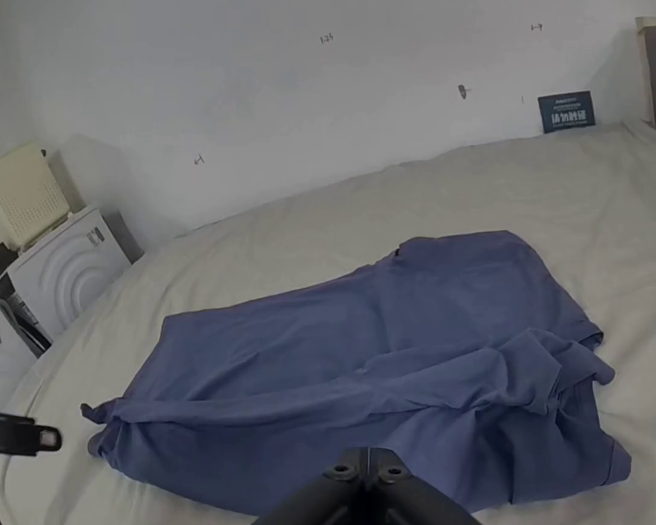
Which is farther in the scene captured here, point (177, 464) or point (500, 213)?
point (500, 213)

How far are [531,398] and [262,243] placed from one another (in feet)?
2.27

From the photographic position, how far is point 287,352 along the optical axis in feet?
1.38

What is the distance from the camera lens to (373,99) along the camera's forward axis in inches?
38.43

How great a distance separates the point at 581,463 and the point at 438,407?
4.68 inches

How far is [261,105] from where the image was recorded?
107.9cm

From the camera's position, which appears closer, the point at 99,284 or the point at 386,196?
the point at 386,196

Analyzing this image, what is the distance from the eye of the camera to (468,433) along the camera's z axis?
0.697ft

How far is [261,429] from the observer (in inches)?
11.67

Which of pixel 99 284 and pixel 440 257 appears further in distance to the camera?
pixel 99 284

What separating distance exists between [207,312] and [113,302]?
0.60 metres

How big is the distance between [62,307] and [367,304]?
4.430ft

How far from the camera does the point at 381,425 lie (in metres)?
0.26

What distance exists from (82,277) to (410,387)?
150.9cm

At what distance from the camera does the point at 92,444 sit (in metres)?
0.39

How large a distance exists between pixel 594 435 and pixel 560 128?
3.275ft

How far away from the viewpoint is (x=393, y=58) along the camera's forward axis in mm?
898

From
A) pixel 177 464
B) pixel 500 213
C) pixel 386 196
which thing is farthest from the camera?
pixel 386 196

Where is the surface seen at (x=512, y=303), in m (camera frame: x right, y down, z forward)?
(0.192, 0.039, 0.322)

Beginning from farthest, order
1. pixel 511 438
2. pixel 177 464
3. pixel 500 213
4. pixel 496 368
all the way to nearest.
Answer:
1. pixel 500 213
2. pixel 177 464
3. pixel 496 368
4. pixel 511 438

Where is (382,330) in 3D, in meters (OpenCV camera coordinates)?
(0.062, 0.076, 0.380)

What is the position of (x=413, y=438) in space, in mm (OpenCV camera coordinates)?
(63, 132, 231)

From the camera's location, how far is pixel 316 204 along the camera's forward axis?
0.93 metres
